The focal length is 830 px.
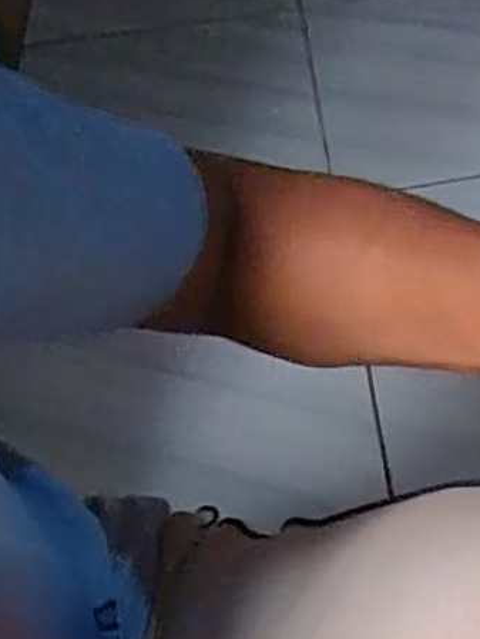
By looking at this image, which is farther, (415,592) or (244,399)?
(244,399)

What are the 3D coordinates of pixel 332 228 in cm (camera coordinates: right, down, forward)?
(3.8, -3.7, 32.9)

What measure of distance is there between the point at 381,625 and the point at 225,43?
1071mm

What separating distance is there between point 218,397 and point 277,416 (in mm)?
58

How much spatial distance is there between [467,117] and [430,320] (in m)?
0.804

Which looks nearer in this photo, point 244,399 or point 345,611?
point 345,611

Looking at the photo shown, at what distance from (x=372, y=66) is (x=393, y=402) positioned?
0.510m

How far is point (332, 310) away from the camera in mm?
337

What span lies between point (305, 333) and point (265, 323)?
25 mm

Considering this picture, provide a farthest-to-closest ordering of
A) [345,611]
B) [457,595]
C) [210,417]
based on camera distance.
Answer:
[210,417], [345,611], [457,595]

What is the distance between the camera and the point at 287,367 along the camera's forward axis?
77.3 centimetres

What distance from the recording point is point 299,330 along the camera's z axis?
0.366 m

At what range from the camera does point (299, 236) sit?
0.342 meters

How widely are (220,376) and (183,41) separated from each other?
0.627m

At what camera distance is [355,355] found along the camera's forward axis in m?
0.347

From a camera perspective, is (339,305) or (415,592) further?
(339,305)

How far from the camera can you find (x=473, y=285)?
0.898 ft

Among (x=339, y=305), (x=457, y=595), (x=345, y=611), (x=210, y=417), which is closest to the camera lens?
(x=457, y=595)

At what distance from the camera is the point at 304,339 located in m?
0.369

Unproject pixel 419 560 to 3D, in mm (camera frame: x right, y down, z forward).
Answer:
(61, 81, 275)

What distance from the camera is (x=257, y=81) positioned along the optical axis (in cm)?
112.1

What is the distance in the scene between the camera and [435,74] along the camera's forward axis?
1.054 meters

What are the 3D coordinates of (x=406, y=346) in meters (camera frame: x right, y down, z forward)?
(0.064, 0.010, 0.314)
